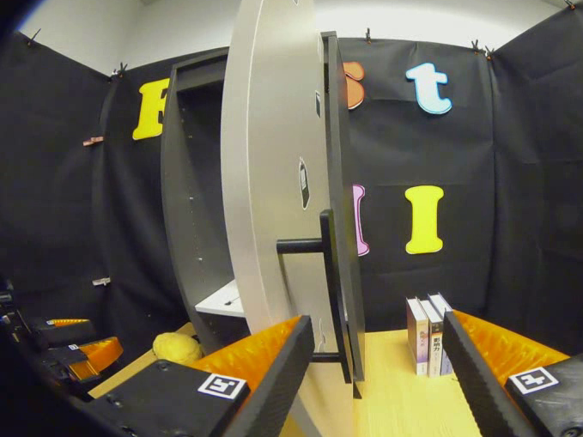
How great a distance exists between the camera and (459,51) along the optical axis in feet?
2.418

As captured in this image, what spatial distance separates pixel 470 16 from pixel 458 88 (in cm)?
53.4

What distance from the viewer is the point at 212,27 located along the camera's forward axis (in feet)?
3.128

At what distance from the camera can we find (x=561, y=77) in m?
0.370

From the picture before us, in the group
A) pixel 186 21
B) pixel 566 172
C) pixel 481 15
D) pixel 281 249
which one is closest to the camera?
pixel 281 249

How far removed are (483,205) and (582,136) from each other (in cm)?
47.9

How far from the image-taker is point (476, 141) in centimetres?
77.2

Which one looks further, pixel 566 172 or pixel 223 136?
pixel 566 172

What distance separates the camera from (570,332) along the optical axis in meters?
0.402

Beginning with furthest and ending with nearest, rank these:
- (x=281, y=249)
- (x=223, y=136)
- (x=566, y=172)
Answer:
(x=566, y=172) → (x=281, y=249) → (x=223, y=136)

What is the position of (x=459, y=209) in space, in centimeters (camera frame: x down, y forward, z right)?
(-2.5, 82.9, 58.3)

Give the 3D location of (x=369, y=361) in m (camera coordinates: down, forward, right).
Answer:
(0.474, 0.671, 0.187)

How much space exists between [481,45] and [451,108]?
0.446 metres

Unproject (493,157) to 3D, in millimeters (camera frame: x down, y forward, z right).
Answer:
(-243, 765, 712)

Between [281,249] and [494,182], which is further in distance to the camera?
[494,182]

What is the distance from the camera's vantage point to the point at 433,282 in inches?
35.15

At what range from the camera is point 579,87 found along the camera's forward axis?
31.5 centimetres

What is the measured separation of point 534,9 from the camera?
1.956 ft

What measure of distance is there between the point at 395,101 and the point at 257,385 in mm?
985

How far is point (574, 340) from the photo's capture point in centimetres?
37.7

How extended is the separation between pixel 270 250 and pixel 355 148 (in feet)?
2.728

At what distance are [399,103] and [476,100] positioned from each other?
30.5 cm

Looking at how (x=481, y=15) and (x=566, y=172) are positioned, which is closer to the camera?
(x=566, y=172)
